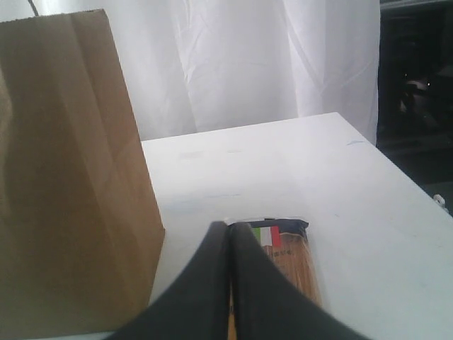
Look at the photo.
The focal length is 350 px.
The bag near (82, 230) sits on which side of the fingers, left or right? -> left
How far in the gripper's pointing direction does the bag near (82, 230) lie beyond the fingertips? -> 12.9 cm
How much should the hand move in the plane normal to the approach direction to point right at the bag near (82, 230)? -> 10.8 cm left and 7.1 cm down
